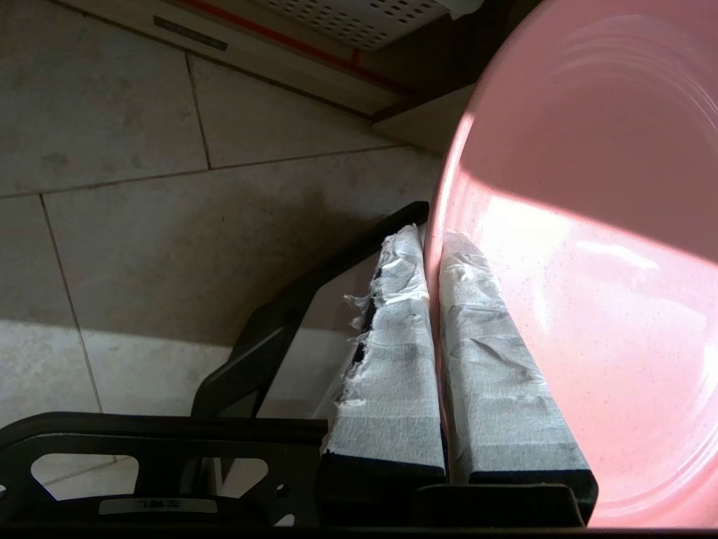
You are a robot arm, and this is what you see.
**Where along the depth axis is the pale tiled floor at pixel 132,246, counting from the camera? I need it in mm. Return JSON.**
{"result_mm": 592}

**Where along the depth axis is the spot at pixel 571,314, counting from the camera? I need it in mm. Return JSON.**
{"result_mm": 162}

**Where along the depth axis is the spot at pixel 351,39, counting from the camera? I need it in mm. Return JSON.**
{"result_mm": 558}

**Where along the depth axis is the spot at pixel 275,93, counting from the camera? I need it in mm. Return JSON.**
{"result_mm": 631}

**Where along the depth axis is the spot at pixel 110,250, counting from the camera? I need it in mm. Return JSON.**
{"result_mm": 583}

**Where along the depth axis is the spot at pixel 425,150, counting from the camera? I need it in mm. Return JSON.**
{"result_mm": 714}

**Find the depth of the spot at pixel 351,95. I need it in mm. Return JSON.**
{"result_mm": 568}

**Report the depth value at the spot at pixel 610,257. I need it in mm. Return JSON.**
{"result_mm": 168}

